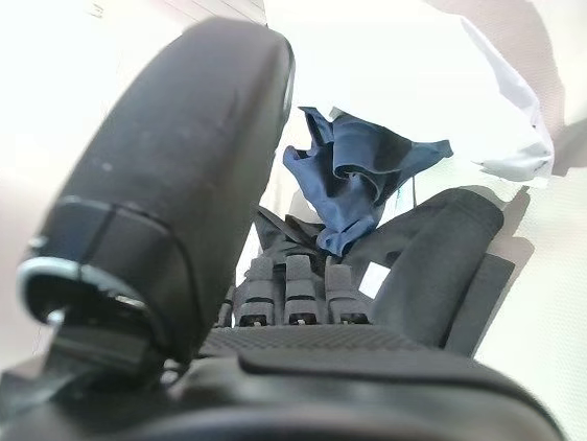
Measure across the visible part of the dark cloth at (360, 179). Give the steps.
True size: about 14.8 cm
Edges: (340, 255), (375, 126)
Size in the image = sqrt((375 - 340)^2 + (255 - 126)^2) = 134 px
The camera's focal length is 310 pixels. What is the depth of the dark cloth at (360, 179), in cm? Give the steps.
Distance from the camera = focal length * true size / size in the image = 310 * 14.8 / 134 = 34.2 cm
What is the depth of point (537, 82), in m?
0.296
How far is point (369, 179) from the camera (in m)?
0.355
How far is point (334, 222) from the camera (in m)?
0.387
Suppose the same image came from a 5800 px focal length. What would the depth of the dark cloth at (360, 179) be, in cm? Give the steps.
Distance from the camera = focal length * true size / size in the image = 5800 * 14.8 / 134 = 640.6 cm
